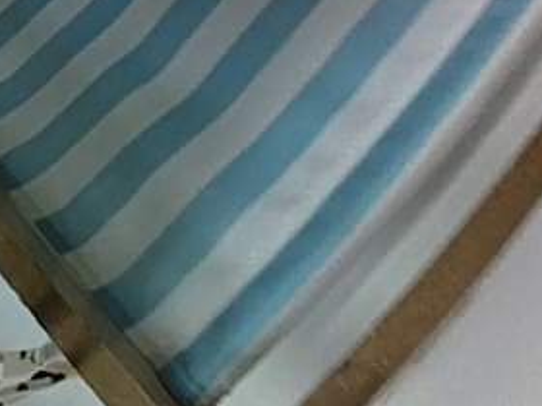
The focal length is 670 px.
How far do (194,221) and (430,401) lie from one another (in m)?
0.141

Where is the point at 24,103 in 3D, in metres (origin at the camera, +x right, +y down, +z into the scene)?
(-0.108, -0.044, 0.276)

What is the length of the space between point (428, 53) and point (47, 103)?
0.525ft

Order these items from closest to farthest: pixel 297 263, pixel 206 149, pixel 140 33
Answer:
pixel 297 263, pixel 206 149, pixel 140 33

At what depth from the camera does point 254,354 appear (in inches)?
8.13

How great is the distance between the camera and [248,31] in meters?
0.266

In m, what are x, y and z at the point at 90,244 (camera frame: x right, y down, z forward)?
(-0.067, 0.016, 0.240)

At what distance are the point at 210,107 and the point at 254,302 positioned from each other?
0.084 meters

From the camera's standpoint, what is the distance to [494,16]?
237 mm

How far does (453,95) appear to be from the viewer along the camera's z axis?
0.227 metres

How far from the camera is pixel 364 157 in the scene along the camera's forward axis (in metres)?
0.228

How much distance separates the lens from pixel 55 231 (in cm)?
24.3

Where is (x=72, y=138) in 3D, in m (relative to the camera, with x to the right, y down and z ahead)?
(-0.081, -0.027, 0.263)

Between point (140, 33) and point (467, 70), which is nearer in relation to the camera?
point (467, 70)

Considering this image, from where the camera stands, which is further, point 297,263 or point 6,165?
point 6,165

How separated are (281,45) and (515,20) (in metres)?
0.092

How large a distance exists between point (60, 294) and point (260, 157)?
0.086 m

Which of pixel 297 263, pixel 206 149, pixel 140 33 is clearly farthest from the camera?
pixel 140 33

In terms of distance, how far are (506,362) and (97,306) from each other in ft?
0.604

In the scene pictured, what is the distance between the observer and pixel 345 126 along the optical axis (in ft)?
0.772

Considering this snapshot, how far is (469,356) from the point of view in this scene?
292 millimetres

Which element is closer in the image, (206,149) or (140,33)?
(206,149)

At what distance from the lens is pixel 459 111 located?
0.733 feet
